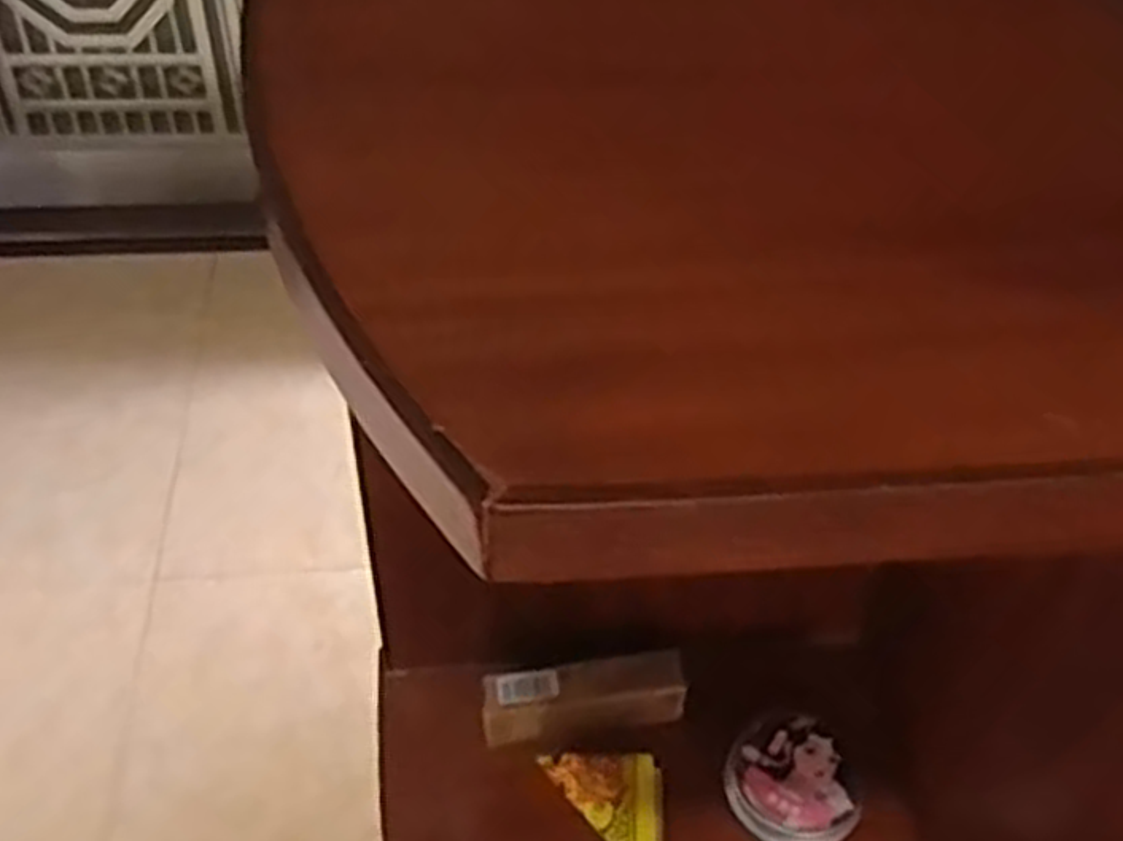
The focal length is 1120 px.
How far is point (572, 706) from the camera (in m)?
0.58
